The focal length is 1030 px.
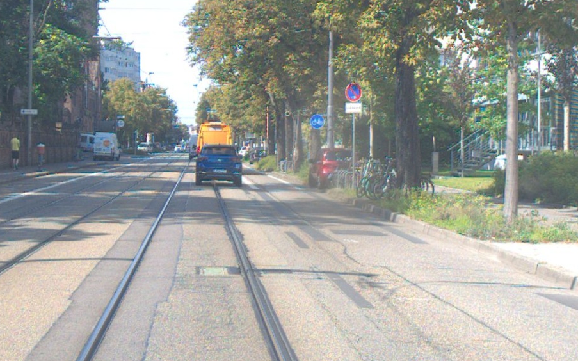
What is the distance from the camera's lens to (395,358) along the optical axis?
7873mm

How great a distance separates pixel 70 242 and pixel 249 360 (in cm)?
930

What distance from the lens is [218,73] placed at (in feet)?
237

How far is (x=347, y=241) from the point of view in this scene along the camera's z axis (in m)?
17.8

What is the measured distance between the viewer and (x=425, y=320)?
9.67 meters

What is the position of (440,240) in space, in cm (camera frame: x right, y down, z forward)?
(281, 105, 1951)

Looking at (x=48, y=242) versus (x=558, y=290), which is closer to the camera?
(x=558, y=290)

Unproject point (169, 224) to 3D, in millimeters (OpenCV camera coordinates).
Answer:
(-2358, 840, 20333)

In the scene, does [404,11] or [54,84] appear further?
[54,84]

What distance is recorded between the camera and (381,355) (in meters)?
8.05

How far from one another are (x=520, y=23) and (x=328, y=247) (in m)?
5.73

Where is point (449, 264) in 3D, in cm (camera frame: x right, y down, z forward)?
(223, 111, 1473)

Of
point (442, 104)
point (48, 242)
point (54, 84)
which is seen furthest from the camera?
point (54, 84)

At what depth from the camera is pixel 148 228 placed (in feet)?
63.1

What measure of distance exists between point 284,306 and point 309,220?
12615 mm

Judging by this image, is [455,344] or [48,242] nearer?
[455,344]

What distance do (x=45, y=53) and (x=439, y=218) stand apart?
163 feet

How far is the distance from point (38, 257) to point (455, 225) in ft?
29.0

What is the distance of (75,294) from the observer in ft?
35.2

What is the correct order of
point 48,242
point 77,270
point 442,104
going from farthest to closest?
point 442,104 → point 48,242 → point 77,270

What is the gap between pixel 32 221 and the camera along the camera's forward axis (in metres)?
20.6

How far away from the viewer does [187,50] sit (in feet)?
258

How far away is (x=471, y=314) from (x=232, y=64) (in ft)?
208
